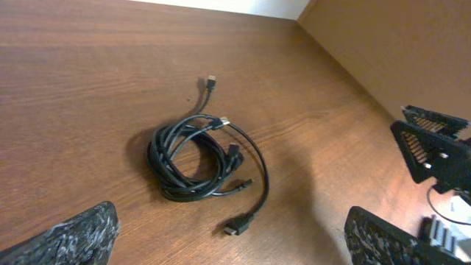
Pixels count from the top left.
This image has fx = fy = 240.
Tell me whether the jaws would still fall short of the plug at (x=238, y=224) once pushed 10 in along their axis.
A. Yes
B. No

B

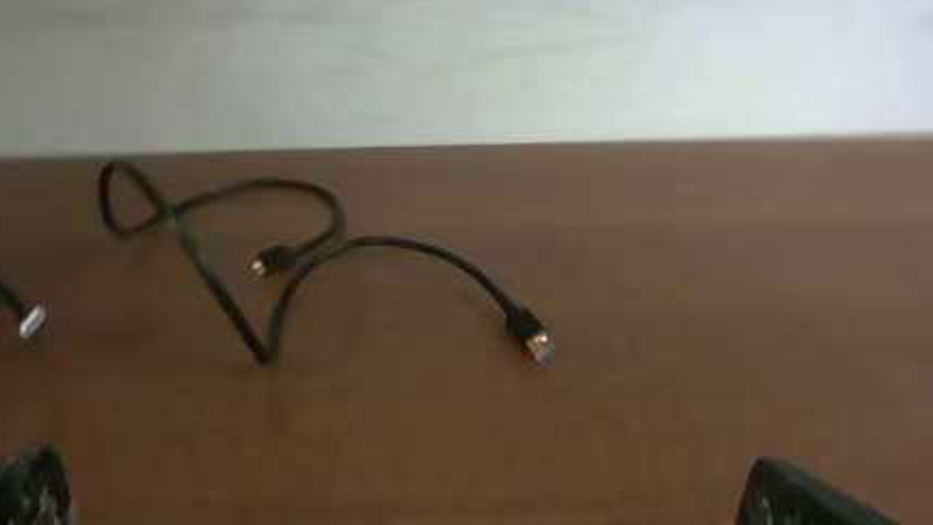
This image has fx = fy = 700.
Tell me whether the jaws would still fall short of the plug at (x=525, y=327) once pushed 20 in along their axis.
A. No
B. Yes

A

